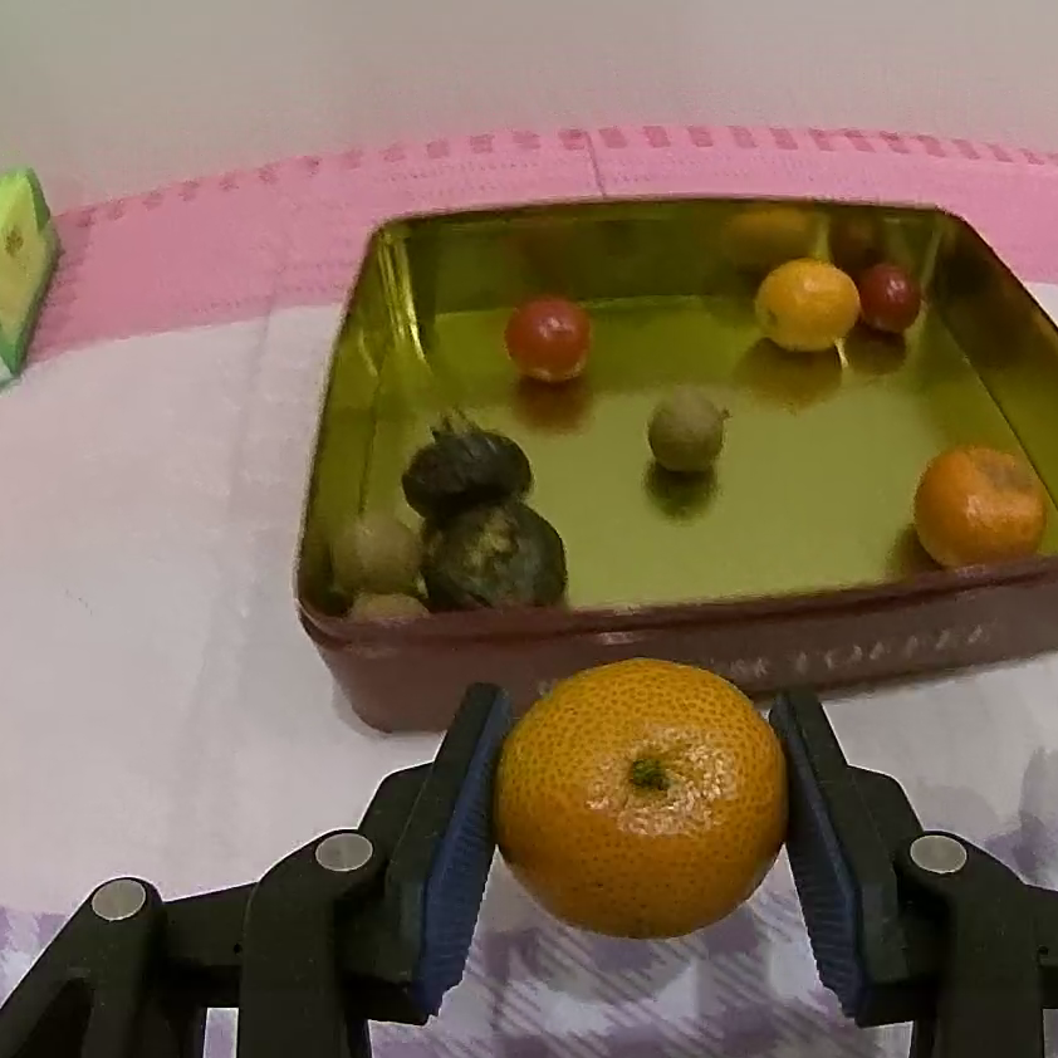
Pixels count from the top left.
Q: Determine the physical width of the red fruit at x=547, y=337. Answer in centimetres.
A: 3.0
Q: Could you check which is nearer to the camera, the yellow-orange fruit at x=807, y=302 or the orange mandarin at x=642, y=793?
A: orange mandarin
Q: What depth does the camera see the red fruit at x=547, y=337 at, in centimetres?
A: 25.9
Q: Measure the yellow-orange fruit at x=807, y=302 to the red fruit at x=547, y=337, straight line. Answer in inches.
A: 3.8
